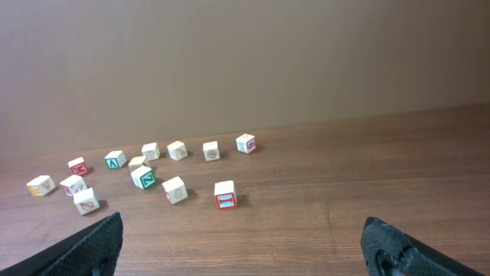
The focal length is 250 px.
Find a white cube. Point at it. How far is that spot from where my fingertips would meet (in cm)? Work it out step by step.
Where the fingertips would meet: pixel (241, 228), depth: about 9.5 cm
White cube: pixel (174, 187), depth: about 40.9 cm
Forward = object depth - fingertip depth = 40.9 - 9.5 = 31.4 cm
Right of the fingertips: about -11.2 cm
Down from the fingertips: about 4.8 cm
Straight-line distance = sqrt(forward^2 + right^2 + down^2) = sqrt(31.4^2 + (-11.2)^2 + 4.8^2) = 33.7 cm
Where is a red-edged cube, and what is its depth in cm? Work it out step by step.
Pixel: (225, 192)
Edges: (223, 182), (227, 208)
Span in pixels = sqrt((227 - 223)^2 + (208 - 182)^2) = 26 px
Real span: about 4.1 cm
Depth = focal length * real span / span in pixels = 250 * 4.1 / 26 = 39.4 cm
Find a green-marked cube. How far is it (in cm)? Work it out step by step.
Pixel: (143, 175)
Edges: (138, 167), (148, 187)
Span in pixels = sqrt((148 - 138)^2 + (187 - 167)^2) = 22 px
Real span: about 4.2 cm
Depth = focal length * real span / span in pixels = 250 * 4.2 / 22 = 47.7 cm
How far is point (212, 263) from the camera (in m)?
0.300
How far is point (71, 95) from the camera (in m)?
0.630
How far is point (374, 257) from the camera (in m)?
0.086
